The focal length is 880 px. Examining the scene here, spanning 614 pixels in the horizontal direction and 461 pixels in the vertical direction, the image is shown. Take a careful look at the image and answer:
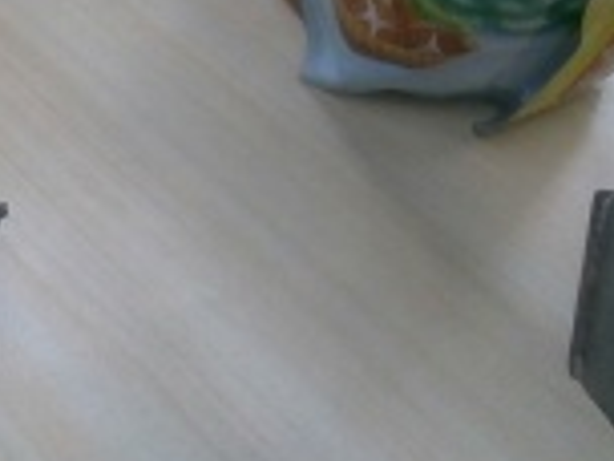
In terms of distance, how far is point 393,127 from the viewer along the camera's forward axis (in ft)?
0.642

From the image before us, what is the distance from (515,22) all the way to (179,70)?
0.074m

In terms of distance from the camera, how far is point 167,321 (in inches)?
6.23

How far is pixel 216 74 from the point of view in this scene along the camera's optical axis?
0.194 metres

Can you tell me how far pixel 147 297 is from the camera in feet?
0.526

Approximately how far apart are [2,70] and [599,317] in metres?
0.134

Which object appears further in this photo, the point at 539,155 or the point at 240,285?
the point at 539,155

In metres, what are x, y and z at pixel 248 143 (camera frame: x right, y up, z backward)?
(-0.013, 0.019, -0.185)

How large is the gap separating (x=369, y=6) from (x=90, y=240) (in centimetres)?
7.0

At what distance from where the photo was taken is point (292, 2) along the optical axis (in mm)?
209

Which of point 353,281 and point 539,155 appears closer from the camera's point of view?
point 353,281

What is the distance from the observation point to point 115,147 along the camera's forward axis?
17.7 centimetres

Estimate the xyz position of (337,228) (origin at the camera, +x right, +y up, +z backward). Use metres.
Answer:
(0.005, 0.001, -0.177)

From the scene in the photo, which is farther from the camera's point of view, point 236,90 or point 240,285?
point 236,90

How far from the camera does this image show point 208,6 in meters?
0.206

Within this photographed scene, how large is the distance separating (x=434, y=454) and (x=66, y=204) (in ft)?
0.267

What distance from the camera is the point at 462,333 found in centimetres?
17.0

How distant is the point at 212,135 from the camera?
0.184 meters

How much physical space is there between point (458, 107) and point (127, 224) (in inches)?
3.21

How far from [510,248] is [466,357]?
0.092ft

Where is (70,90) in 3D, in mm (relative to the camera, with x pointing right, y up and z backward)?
(-51, 30, -184)
